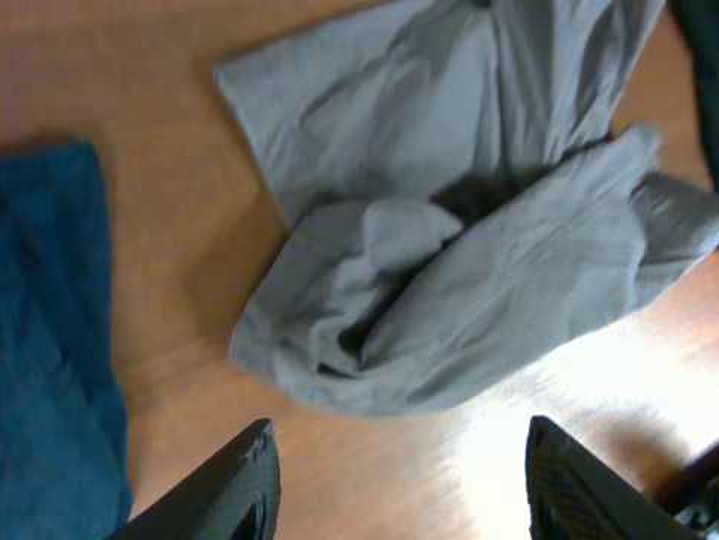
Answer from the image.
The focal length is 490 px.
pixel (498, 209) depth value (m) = 0.39
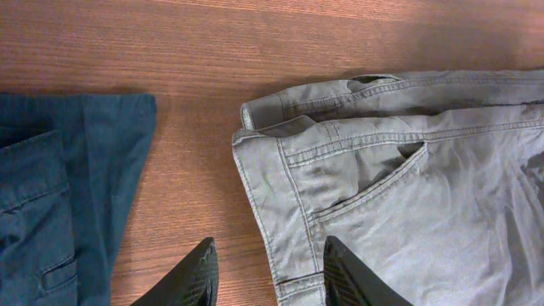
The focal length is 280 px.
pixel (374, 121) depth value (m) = 0.26
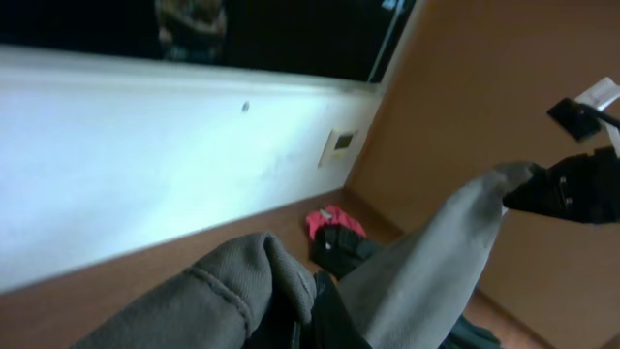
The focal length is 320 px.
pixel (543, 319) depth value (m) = 0.85
